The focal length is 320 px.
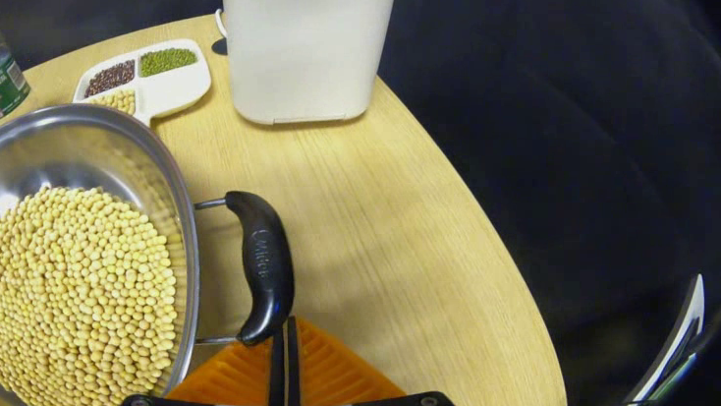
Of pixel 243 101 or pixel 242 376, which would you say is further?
pixel 243 101

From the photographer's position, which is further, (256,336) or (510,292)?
(510,292)

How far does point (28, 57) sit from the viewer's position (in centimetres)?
28.4

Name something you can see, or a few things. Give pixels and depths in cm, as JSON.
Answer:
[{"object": "table", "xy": [418, 238], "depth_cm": 23.2}, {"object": "toaster", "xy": [305, 27], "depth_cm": 19.0}]

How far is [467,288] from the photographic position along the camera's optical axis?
21.7cm

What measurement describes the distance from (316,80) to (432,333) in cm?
22.2

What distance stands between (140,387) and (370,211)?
202mm

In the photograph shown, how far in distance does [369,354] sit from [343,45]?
234mm

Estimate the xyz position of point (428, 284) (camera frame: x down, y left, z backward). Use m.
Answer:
(0.061, -0.049, -0.213)

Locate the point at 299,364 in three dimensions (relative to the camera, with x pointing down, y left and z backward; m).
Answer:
(0.060, 0.017, -0.093)

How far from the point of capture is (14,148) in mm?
136

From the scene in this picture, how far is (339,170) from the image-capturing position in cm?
25.3

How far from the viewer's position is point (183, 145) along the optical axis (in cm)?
23.5

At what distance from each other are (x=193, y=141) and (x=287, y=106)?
0.086 meters

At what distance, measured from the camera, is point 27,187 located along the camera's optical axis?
155 mm

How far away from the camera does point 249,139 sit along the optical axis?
0.832 feet

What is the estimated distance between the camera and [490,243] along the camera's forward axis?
0.245 metres
